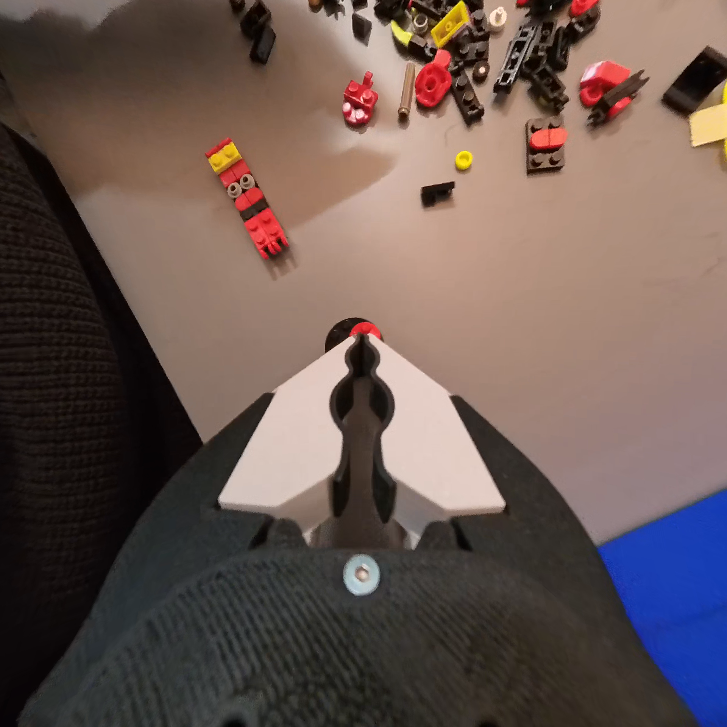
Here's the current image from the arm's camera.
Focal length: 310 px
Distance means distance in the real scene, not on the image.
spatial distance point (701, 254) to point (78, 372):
298 mm
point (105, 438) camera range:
148 mm
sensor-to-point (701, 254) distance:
143 mm
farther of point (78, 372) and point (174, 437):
point (174, 437)
